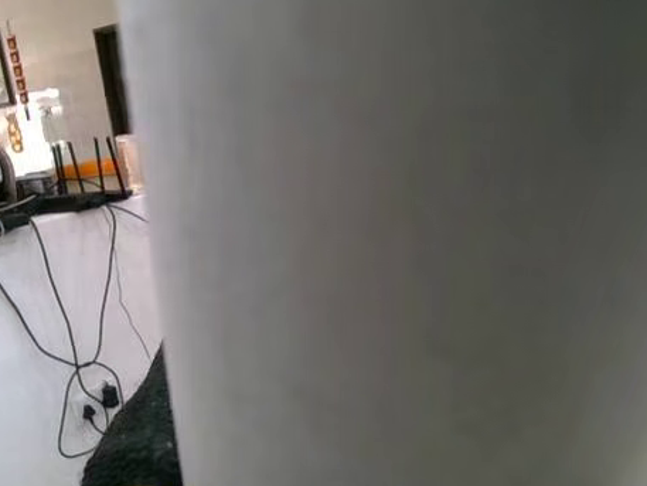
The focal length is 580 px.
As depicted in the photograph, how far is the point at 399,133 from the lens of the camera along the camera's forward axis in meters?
0.046

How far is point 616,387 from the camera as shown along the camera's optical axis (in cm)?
5.4

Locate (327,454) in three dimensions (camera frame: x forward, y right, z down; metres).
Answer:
(0.055, 0.000, 0.021)

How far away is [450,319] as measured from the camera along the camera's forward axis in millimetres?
50

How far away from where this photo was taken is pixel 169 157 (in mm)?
52

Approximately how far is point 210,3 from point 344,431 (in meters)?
0.040

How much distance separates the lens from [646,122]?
45mm

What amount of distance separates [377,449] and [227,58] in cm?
3.8

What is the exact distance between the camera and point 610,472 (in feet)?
0.192

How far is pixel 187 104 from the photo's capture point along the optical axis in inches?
1.93

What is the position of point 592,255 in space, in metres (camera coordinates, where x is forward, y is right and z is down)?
(0.048, 0.022, 0.001)

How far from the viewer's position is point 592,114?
1.76 inches

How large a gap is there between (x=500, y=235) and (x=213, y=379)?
0.031 m
